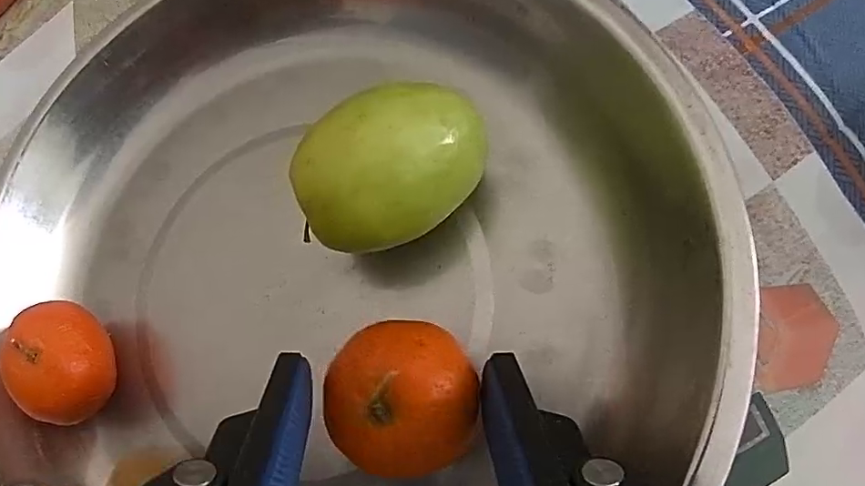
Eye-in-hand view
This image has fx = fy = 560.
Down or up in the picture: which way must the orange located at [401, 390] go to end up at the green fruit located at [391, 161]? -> up
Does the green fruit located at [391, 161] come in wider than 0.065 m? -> No
